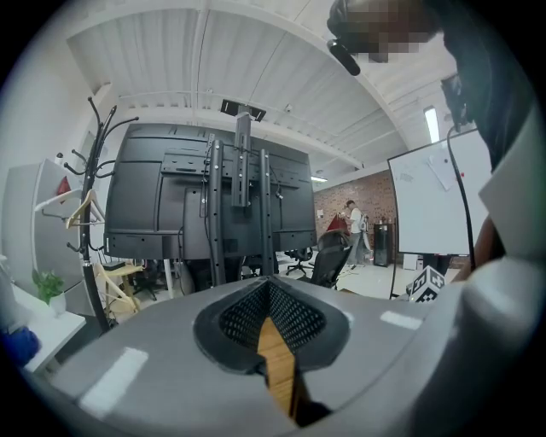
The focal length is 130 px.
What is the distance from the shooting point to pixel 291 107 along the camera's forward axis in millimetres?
1624

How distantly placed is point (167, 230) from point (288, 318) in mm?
582

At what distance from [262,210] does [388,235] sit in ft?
11.651

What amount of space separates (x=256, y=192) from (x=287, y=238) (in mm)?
294

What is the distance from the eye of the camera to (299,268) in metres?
2.704

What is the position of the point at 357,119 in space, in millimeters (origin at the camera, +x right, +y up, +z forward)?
(1528, 1729, 1693)

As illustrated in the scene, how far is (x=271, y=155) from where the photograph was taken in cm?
72.5

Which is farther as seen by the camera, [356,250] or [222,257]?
[356,250]

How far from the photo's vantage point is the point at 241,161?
54.7 cm

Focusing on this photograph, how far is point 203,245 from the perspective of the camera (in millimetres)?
487

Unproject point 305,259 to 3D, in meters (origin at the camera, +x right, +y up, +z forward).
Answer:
(0.737, -0.908, 2.565)

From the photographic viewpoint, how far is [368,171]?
10.288ft

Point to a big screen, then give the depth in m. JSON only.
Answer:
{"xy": [213, 197], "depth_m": 0.441}

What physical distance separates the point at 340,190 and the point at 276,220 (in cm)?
395.0

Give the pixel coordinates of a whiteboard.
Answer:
(431, 204)

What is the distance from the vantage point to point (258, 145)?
0.703m

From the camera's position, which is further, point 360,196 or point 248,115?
point 360,196

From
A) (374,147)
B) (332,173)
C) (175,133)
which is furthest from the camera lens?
(332,173)

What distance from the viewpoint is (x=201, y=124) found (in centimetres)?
168.4
